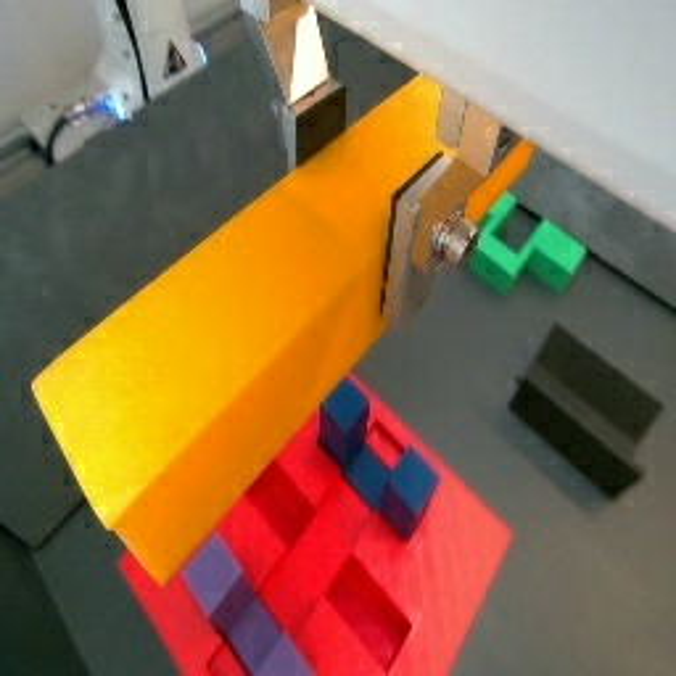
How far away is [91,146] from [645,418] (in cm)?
59.2

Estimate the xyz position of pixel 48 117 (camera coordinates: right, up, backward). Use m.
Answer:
(-0.458, 0.273, -0.667)

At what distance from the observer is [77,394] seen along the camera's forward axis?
103mm

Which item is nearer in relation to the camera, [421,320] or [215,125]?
[215,125]

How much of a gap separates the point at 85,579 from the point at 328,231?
1.244 feet

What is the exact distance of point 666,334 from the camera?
0.50 meters

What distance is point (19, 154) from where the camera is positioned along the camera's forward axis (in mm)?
698

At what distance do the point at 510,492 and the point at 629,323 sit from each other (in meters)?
0.25

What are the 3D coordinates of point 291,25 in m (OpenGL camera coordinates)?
(-0.012, 0.076, -0.132)

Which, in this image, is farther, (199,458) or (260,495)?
(260,495)

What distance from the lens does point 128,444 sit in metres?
0.10

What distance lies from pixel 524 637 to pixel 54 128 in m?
0.73

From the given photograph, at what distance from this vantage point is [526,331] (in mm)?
500

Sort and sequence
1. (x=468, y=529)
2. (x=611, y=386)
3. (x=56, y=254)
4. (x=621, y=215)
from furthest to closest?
(x=621, y=215)
(x=611, y=386)
(x=56, y=254)
(x=468, y=529)

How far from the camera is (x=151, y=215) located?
427mm

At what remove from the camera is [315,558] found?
13.52 inches

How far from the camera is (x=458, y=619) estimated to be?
315 mm

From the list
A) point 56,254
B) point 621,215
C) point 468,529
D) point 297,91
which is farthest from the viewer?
point 621,215

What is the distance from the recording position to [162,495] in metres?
0.10

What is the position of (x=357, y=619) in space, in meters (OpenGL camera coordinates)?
(0.024, -0.181, -0.356)

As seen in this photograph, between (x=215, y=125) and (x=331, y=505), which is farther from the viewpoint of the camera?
(x=215, y=125)

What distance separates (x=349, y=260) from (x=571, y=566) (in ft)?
1.25

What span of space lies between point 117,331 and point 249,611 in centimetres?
26.8
